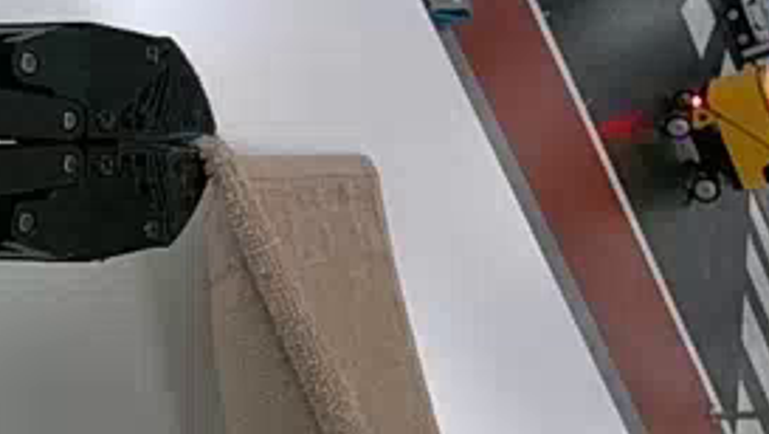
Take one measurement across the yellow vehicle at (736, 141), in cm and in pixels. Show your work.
Real span ≈ 75.7 cm
Opposite edges: (713, 83), (755, 187)
Apparent span = √((755 - 713)² + (187 - 83)²) = 112 px
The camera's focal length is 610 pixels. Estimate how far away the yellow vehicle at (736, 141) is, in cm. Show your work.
Depth = focal length · real span / apparent span = 610 · 75.7 / 112 = 412.3 cm
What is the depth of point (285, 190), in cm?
37.2
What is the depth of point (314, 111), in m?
0.441
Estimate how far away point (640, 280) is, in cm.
321.4
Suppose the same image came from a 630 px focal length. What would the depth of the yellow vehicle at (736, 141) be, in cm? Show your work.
Depth = focal length · real span / apparent span = 630 · 75.7 / 112 = 425.8 cm
